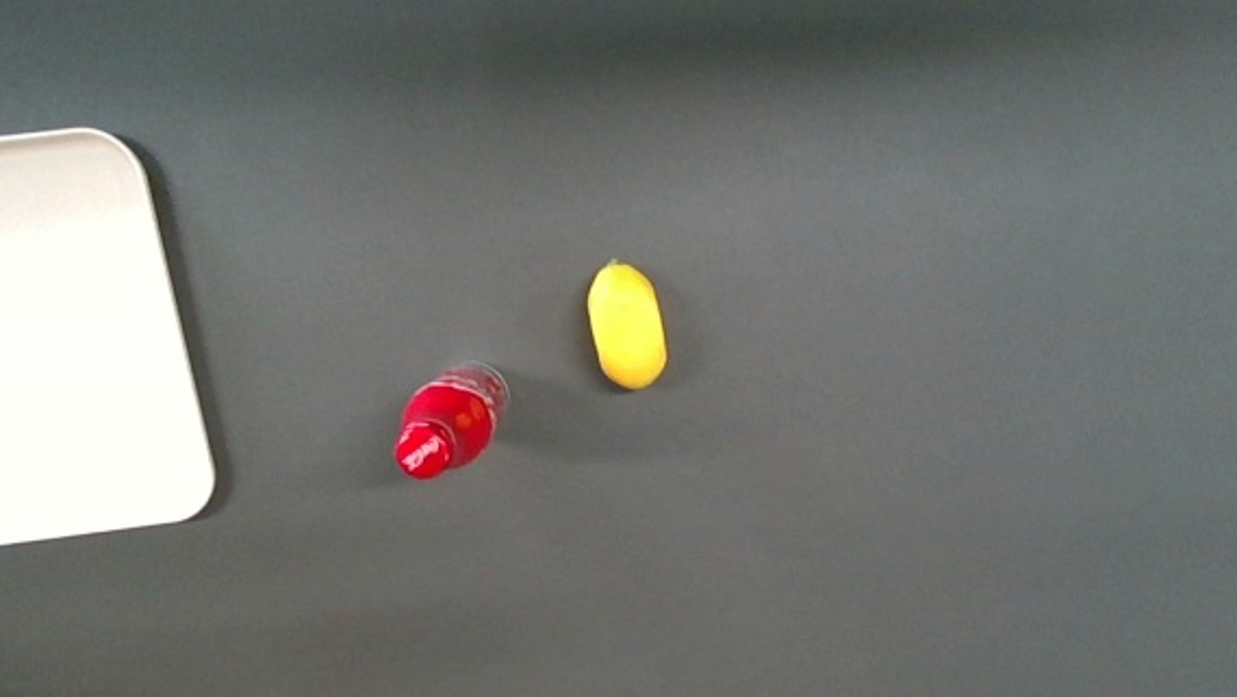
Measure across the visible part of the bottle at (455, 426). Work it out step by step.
Real span ≈ 5.2 cm
Edge pixels: (419, 390), (480, 451)
Apparent span = √((480 - 419)² + (451 - 390)²) = 86 px
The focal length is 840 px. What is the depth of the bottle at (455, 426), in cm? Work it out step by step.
Distance = focal length × real span / apparent span = 840 × 5.2 / 86 = 50.8 cm
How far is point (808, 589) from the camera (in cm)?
64.7
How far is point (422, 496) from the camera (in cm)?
60.7
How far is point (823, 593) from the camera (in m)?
0.649
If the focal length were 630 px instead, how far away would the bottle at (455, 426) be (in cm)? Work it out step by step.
Distance = focal length × real span / apparent span = 630 × 5.2 / 86 = 38.1 cm
